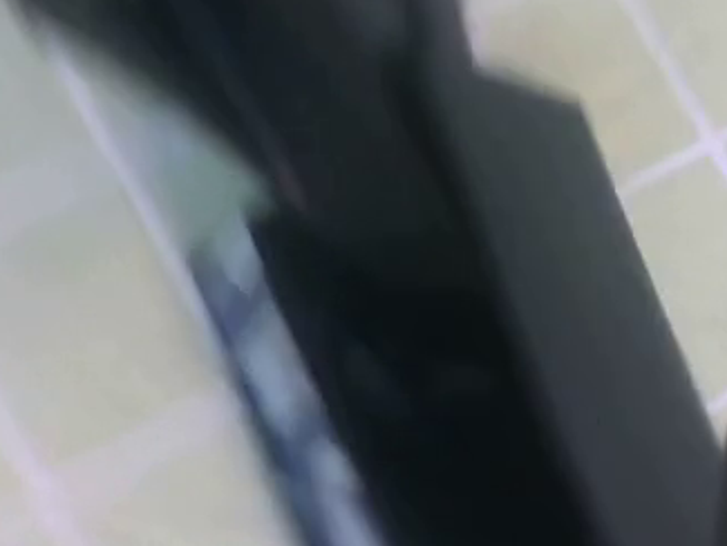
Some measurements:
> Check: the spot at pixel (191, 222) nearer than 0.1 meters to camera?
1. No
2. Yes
1
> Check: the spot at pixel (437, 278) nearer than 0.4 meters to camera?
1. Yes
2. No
1
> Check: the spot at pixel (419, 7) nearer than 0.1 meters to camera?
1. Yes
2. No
2
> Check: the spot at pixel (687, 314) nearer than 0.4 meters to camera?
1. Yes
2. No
1
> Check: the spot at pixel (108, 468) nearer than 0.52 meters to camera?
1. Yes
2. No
1
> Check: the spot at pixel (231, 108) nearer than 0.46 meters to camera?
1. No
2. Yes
2
